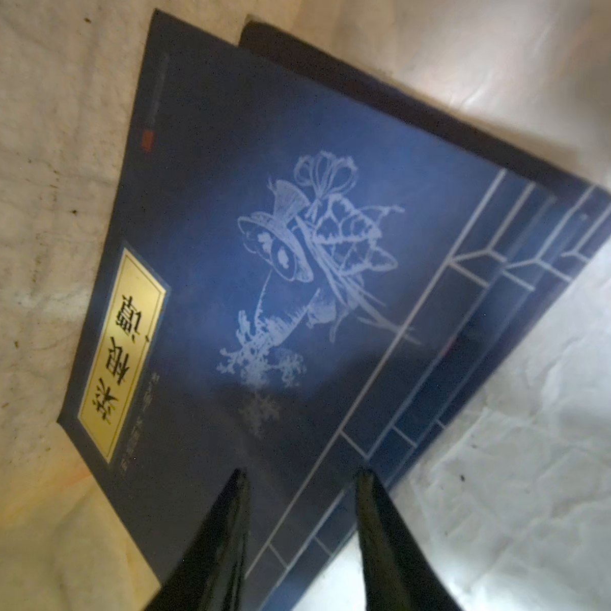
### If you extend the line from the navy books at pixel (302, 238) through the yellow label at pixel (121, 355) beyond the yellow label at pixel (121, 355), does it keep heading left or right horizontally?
left

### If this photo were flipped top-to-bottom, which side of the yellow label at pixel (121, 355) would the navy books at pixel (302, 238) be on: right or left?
right

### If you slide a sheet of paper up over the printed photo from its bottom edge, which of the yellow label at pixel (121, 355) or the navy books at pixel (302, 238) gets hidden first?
the yellow label

